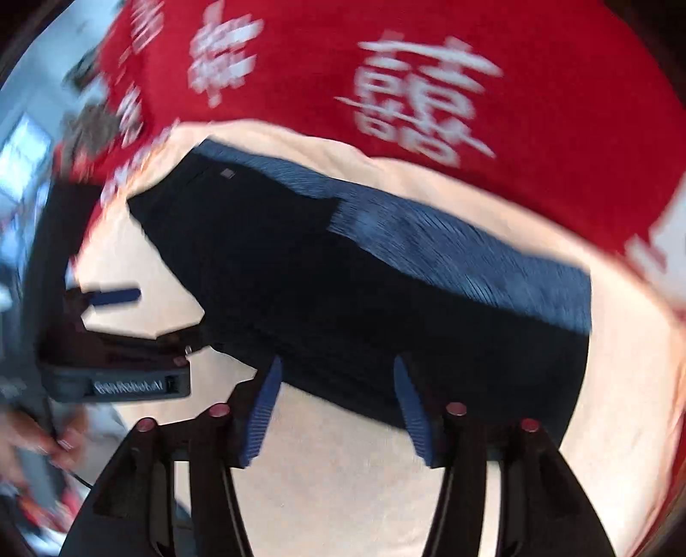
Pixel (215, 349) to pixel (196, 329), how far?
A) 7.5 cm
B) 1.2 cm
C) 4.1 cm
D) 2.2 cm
A
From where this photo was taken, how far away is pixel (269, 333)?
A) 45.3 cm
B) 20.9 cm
B
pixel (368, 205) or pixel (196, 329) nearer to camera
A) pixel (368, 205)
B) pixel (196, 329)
B
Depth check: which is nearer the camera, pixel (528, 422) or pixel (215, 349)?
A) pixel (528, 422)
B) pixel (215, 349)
A
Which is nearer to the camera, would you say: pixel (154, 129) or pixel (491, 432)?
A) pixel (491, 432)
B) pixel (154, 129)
A
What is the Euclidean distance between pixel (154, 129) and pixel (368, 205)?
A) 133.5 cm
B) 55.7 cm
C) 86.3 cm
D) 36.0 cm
C
